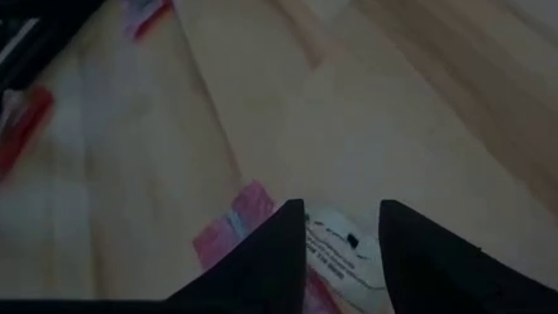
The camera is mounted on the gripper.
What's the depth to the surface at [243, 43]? That's 11.7 inches.
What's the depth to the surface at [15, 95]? That's 20.1 inches.
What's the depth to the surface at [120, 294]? That's 10.8 inches.
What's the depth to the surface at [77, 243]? That's 12.9 inches.
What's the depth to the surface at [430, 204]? That's 6.8 inches.
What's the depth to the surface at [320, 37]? That's 9.9 inches.
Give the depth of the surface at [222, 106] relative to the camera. Maybe 11.2 inches.
